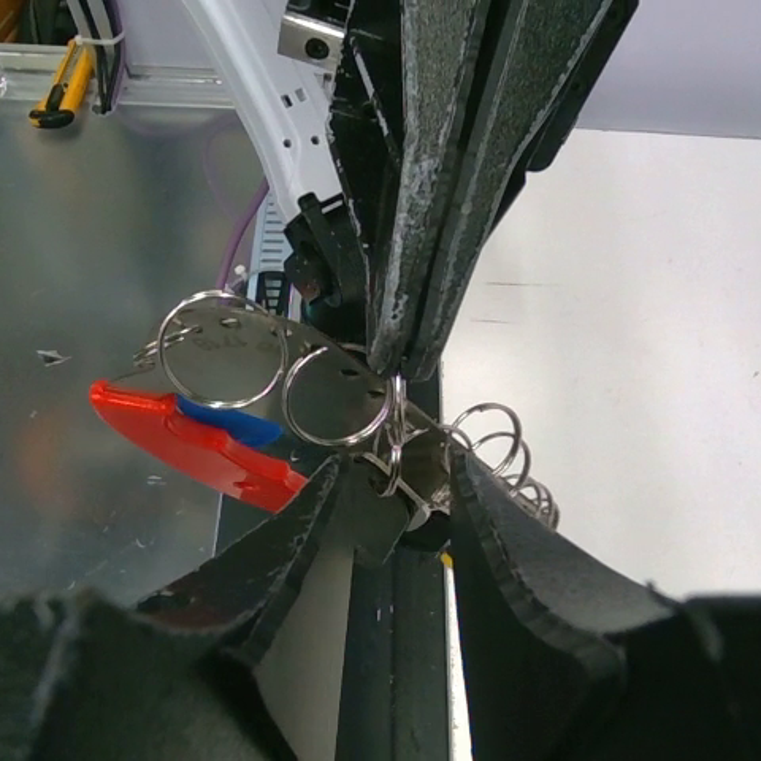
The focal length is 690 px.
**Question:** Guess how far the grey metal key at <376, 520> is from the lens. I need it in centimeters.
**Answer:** 16 centimeters

